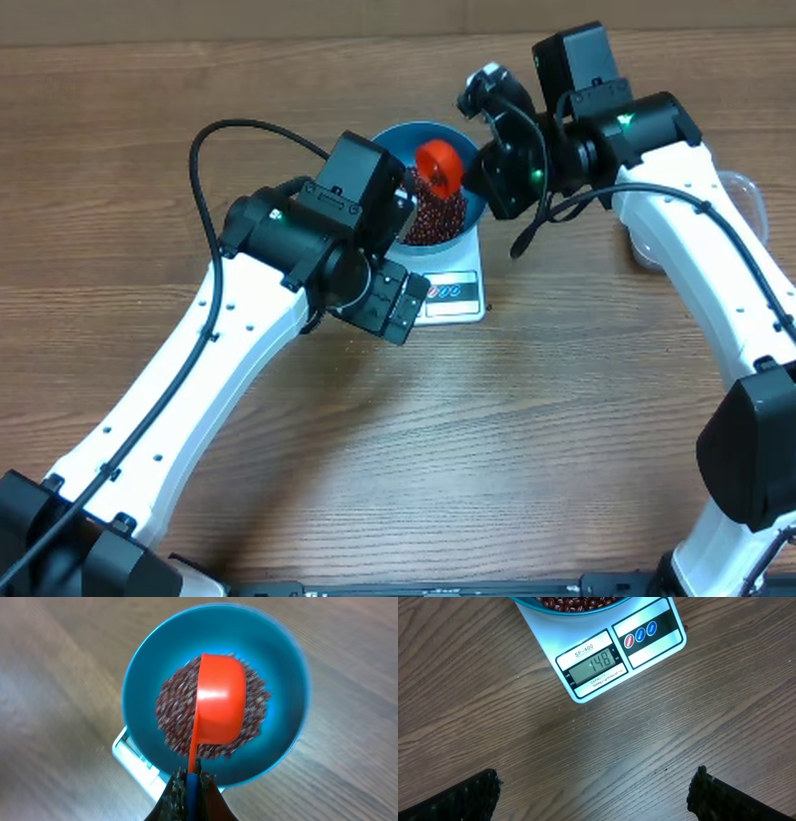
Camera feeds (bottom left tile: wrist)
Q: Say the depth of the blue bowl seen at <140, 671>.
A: 211mm
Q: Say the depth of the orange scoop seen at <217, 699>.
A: 131mm
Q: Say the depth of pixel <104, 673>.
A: 329mm
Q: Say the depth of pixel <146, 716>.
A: 222mm
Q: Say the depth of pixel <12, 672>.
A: 372mm
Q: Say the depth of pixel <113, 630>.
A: 340mm
